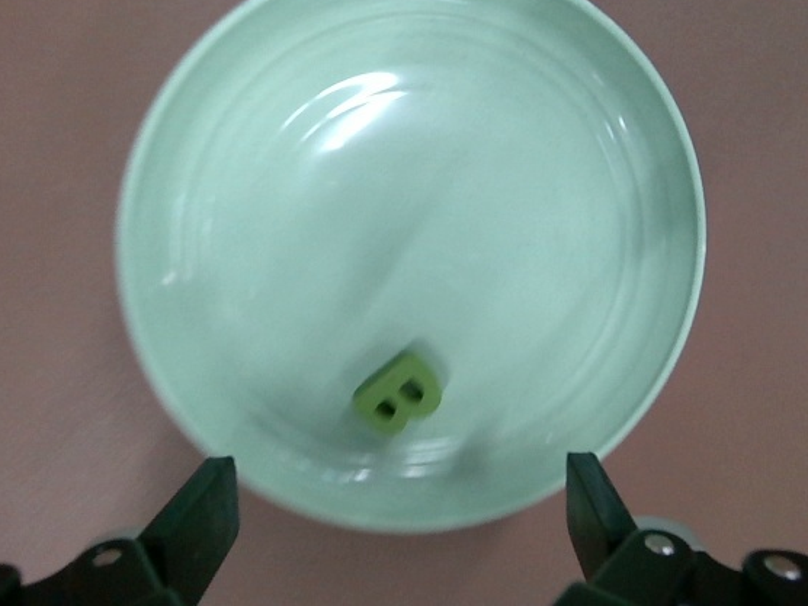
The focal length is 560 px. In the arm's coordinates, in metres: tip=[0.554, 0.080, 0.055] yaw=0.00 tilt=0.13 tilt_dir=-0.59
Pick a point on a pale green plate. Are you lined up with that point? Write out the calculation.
Pale green plate: pixel (417, 154)
Going straight down, the gripper lands at: (394, 392)
Offset right in the image ~ 0.011 m
Offset up in the image ~ 0.088 m
Image right, in the arm's axes = (cos(yaw), sin(yaw)) = (cos(0.00), sin(0.00)) = (1.000, 0.000)
Image up, in the arm's axes = (-sin(yaw), cos(yaw)) = (0.000, 1.000)
Move = offset right * image right + offset up * image up = 0.011 * (1.000, 0.000) + 0.088 * (0.000, 1.000) = (0.011, 0.088) m
Target = tip + move = (0.554, 0.080) + (0.011, 0.088) = (0.565, 0.168) m
Distance to move = sqrt(0.011**2 + 0.088**2) = 0.089 m
Lined up (within 0.02 m)? 0.089 >= 0.02, so no
